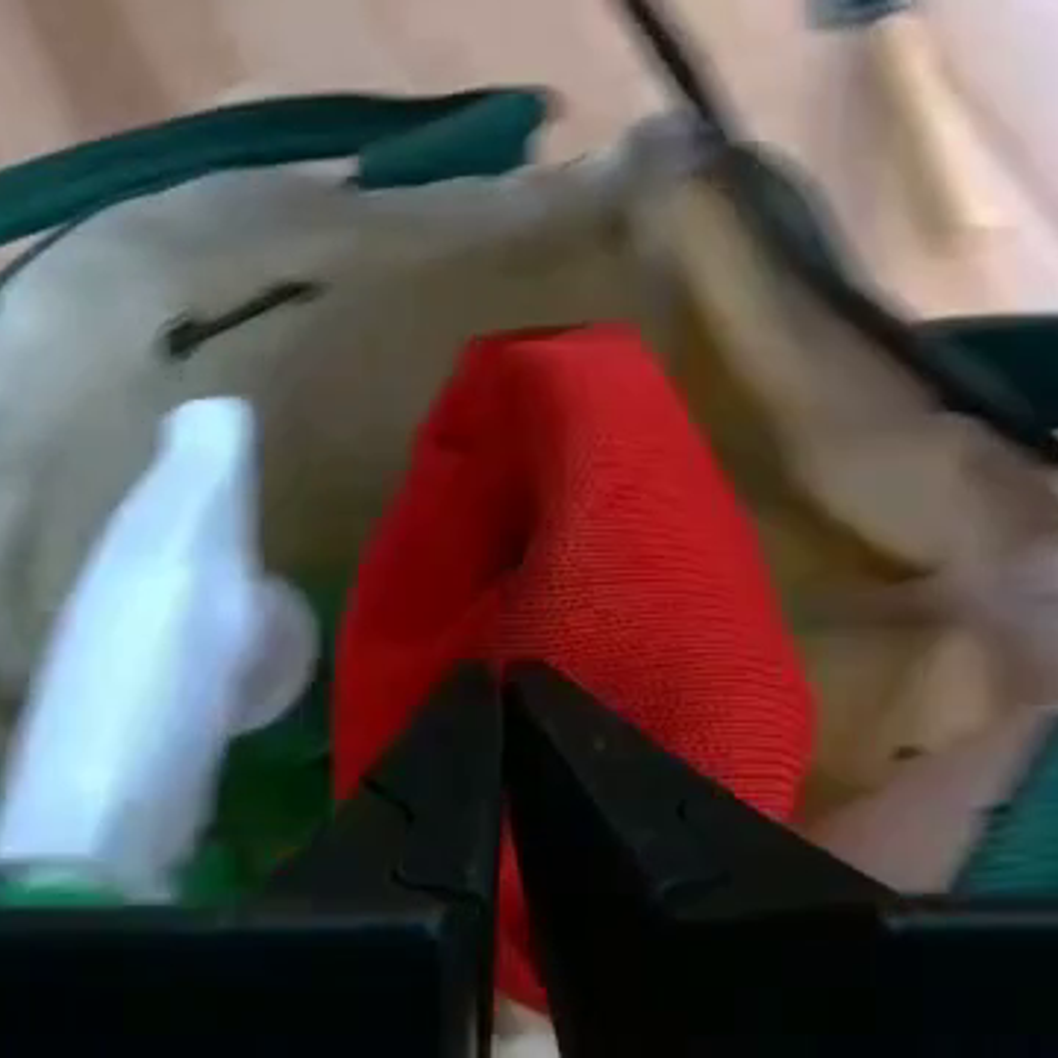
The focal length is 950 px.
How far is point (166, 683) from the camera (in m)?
0.121
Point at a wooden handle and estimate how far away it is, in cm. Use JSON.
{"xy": [944, 148], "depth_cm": 28.1}
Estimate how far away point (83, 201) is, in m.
0.161
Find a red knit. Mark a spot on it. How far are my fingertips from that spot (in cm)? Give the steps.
Where the fingertips would meet: at (517, 691), depth ≈ 10.9 cm
Red knit: at (565, 545), depth ≈ 11.9 cm
Forward = object depth − fingertip depth = 11.9 − 10.9 = 1.0 cm
Right of the fingertips ≈ 0.7 cm
Down from the fingertips ≈ -1.7 cm
Total distance = √(forward² + right² + down²) = √(1.0² + 0.7² + (-1.7)²) = 2.1 cm
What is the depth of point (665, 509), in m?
0.123
